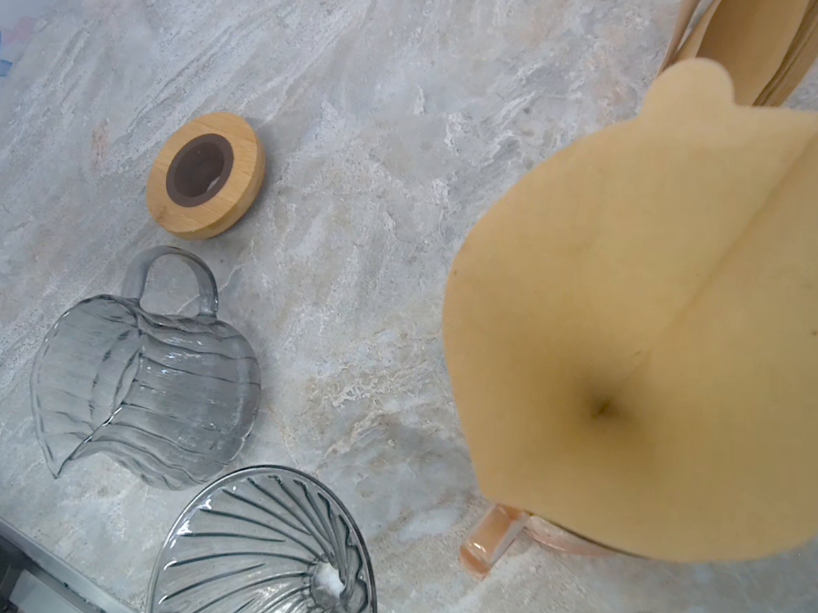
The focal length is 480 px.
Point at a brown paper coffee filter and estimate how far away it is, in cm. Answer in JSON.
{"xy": [685, 329], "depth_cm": 14.0}
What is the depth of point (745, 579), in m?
0.22
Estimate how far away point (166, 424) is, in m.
0.28
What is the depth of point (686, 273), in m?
0.13
